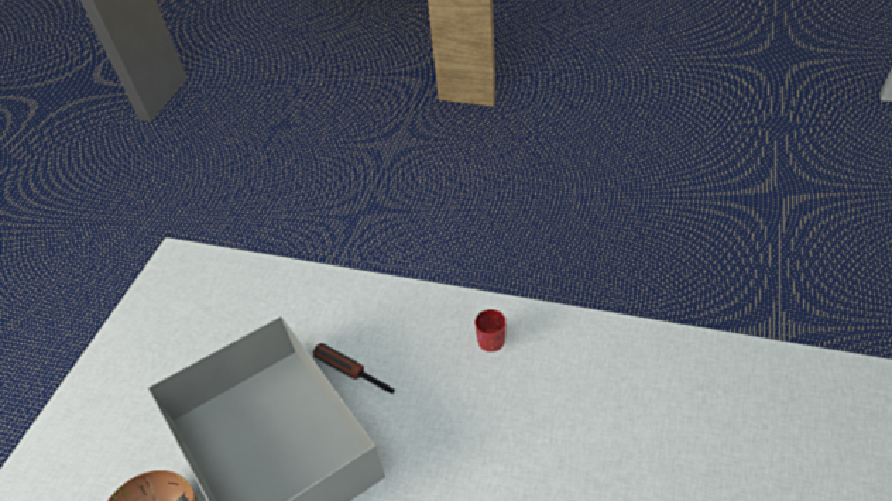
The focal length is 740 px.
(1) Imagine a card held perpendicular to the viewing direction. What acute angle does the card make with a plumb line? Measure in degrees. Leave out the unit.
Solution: 47
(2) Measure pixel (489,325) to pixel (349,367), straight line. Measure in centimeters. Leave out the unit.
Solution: 21
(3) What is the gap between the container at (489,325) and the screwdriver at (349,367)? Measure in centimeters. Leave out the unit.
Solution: 14
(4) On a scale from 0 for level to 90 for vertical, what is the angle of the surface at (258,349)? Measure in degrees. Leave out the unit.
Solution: 90
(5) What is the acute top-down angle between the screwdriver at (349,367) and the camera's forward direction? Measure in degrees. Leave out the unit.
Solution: 50
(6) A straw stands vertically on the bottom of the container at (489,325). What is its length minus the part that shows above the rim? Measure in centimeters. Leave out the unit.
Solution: 4
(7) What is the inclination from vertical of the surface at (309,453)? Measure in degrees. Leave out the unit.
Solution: 90
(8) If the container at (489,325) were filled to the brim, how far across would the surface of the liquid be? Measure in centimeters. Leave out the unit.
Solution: 4
